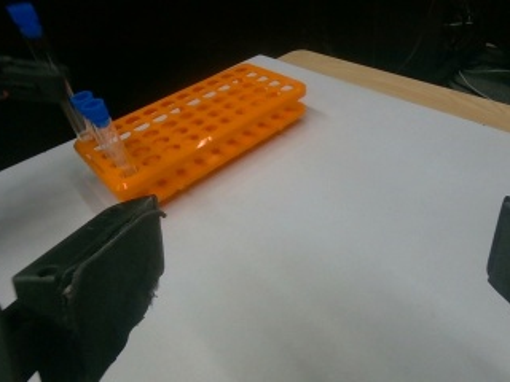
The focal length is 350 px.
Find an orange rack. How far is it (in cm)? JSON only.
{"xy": [200, 126], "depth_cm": 36.5}
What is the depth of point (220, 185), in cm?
36.5
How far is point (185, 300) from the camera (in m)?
0.267
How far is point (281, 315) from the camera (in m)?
0.249
